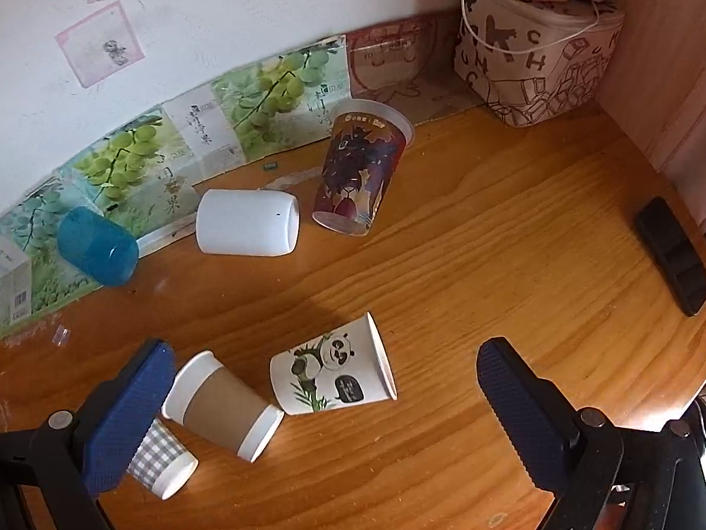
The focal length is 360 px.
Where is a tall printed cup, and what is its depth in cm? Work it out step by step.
Location: (360, 170)
Edge pixels: (324, 160), (393, 175)
Size in the image = sqrt((393 - 324)^2 + (175 - 160)^2) = 71 px
True size ≈ 6.6 cm
Depth = focal length * true size / size in the image = 360 * 6.6 / 71 = 33.5 cm
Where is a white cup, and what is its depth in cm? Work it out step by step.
Location: (245, 223)
Edge pixels: (247, 255), (248, 190)
Size in the image = sqrt((248 - 247)^2 + (255 - 190)^2) = 65 px
True size ≈ 6.1 cm
Depth = focal length * true size / size in the image = 360 * 6.1 / 65 = 33.8 cm
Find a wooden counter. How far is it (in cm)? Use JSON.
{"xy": [499, 255], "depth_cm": 32.9}
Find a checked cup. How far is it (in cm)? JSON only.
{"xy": [162, 457], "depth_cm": 23.8}
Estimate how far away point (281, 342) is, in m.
0.322
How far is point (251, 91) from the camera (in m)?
0.383
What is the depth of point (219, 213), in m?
0.329
